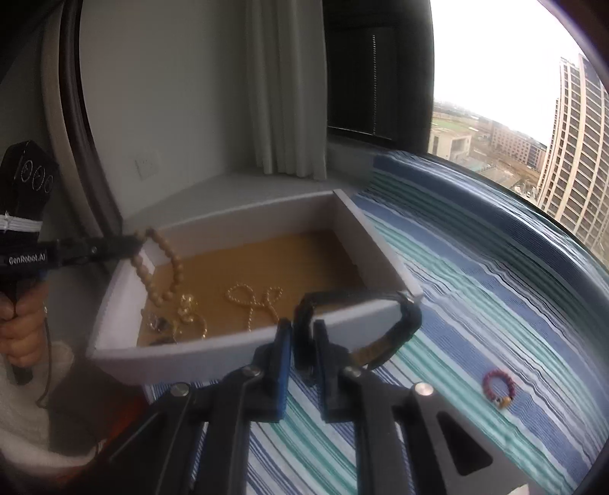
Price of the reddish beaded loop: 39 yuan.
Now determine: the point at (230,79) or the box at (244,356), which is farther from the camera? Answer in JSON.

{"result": "point at (230,79)"}

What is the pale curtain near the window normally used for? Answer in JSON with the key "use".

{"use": "covering the window to block light and give privacy"}

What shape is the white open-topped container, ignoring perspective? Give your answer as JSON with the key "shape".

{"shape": "rectangular"}

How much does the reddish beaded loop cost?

39 yuan

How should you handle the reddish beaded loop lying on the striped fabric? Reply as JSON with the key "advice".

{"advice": "Grip it lightly and lift it slowly, without pulling, so the string doesn't snap."}

